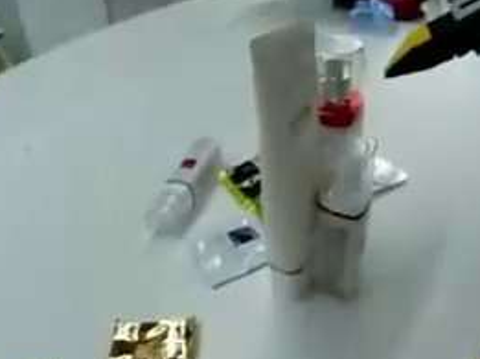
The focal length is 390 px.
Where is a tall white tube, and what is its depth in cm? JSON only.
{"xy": [282, 159], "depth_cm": 19.8}
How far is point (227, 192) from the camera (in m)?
0.379
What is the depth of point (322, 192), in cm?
22.4
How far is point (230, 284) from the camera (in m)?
0.293
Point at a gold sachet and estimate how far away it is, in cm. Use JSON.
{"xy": [151, 358], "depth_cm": 24.7}
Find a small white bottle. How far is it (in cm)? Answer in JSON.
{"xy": [346, 229], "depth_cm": 22.8}
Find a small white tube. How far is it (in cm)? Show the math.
Location: (181, 185)
Edges: (167, 177), (207, 200)
Apparent span = √((207 − 167)² + (200 − 177)²) = 46 px
Actual span ≈ 4.5 cm
Depth = focal length × actual span ÷ apparent span = 390 × 4.5 ÷ 46 = 38.2 cm
